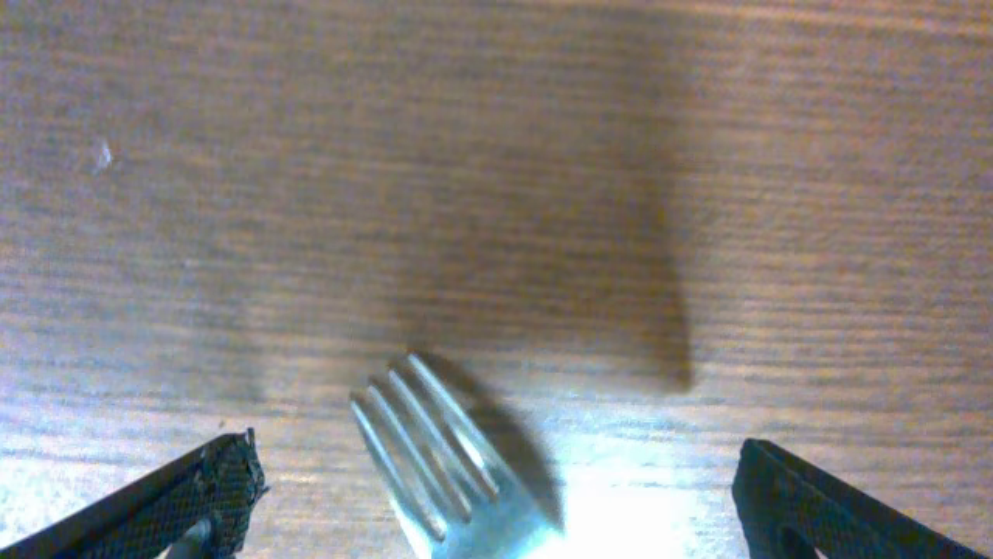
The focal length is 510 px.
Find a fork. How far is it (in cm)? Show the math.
Location: (477, 517)
Edges: (395, 515), (491, 445)
Apparent span = √((491 − 395)² + (515 − 445)²) = 119 px
True span ≈ 2.7 cm
Distance = focal length × true span / apparent span = 510 × 2.7 / 119 = 11.6 cm
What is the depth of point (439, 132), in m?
0.106
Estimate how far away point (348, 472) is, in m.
0.114
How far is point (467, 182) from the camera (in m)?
0.107
